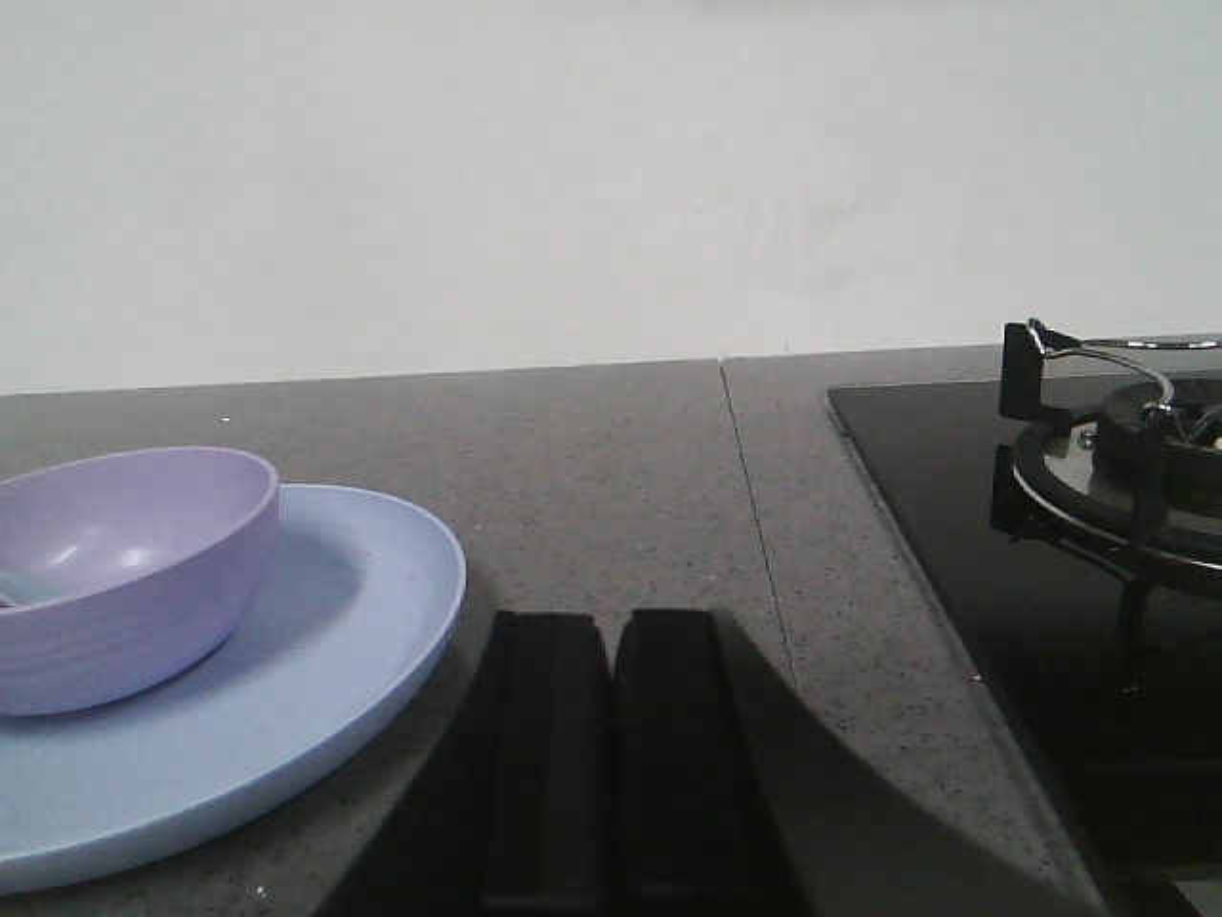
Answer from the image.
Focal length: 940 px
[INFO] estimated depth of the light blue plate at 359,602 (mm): 370
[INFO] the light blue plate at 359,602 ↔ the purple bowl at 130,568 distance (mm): 94
